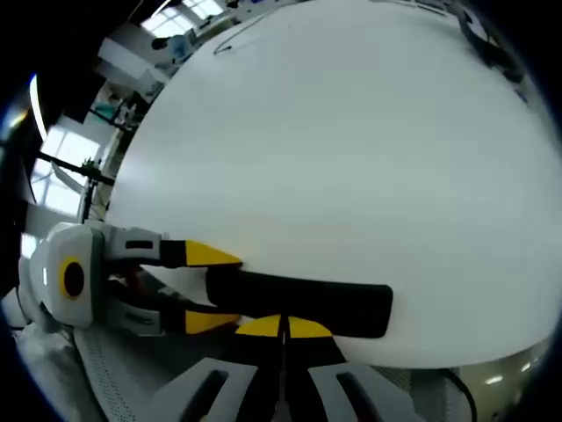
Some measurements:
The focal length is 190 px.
**Question:** If you stretched a string from point [422, 157] straight to point [271, 148], how long would it be? I need it in centimeters.
**Answer:** 14.4

**Question:** If you stretched a string from point [193, 218] straight to point [327, 73], how long would it be? I need it in centimeters.
**Answer:** 25.0

**Question:** If you stretched a string from point [290, 134] straight to point [191, 182], how long would it be? I need it in centimeters.
**Answer:** 14.4

**Question:** please estimate depth for point [422, 157]
I need it in centimeters.
**Answer:** 11.4

**Question:** Pick the nearer of point [142, 251] and point [327, 73].
**Answer:** point [142, 251]

**Question:** Between point [271, 148] and point [193, 218], which is at greater depth?
**Answer:** point [193, 218]

**Question:** From the camera's viewpoint, is point [290, 134] closer in than point [191, 182]?
**Answer:** Yep.

